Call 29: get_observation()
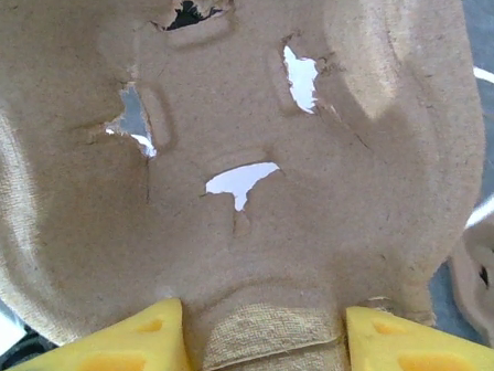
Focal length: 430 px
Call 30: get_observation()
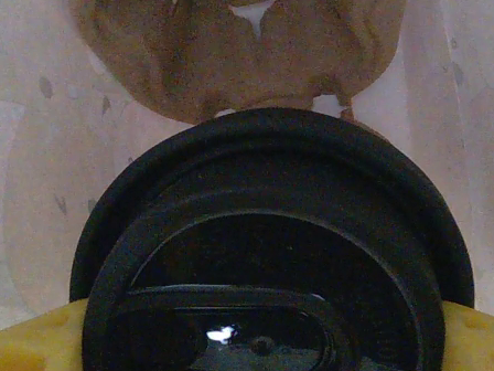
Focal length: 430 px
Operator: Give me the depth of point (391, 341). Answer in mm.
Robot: 80mm.
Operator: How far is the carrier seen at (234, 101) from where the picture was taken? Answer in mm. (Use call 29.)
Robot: 118mm.
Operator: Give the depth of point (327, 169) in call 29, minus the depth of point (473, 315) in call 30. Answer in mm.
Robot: 26mm.
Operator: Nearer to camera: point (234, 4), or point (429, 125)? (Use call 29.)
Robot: Point (429, 125).
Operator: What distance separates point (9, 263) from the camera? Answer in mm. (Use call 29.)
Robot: 89mm.
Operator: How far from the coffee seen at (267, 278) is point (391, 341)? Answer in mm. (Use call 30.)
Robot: 26mm.
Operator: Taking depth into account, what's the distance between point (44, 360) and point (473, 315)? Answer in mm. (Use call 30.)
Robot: 77mm.
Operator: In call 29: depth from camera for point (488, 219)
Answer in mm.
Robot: 371mm.
